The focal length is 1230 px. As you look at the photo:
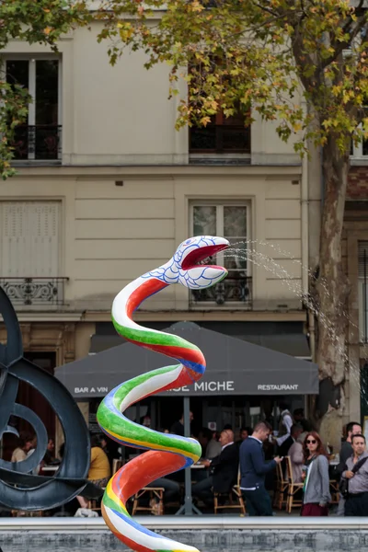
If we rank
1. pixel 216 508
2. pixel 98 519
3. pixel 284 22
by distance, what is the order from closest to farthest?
pixel 98 519 < pixel 216 508 < pixel 284 22

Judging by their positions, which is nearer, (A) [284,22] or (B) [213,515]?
(B) [213,515]

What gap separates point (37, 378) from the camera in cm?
1346

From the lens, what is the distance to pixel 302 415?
840 inches

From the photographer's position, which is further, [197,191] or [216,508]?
[197,191]

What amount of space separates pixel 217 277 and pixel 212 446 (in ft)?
31.9

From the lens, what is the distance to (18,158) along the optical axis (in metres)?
25.6

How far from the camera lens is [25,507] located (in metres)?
13.4

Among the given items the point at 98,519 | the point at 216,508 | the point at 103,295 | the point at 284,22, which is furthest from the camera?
the point at 103,295

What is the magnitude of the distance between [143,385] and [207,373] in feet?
21.8

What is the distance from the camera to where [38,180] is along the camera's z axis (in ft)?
82.6

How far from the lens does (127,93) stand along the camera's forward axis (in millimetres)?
25547

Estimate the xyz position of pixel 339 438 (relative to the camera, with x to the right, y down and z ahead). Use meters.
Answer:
(2.75, 2.88, 21.84)

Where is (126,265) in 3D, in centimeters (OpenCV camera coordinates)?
(-118, -22, 2536)

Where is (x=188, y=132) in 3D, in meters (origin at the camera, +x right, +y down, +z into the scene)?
(0.09, -2.96, 25.48)

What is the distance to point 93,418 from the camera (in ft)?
79.8

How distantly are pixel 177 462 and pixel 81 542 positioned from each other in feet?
13.2

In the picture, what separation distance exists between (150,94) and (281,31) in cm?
584

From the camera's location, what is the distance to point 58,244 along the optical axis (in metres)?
25.4

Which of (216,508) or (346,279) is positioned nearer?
(216,508)

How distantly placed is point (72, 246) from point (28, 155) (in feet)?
6.99

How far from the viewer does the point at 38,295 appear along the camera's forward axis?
2497 centimetres

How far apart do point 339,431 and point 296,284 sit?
389 centimetres
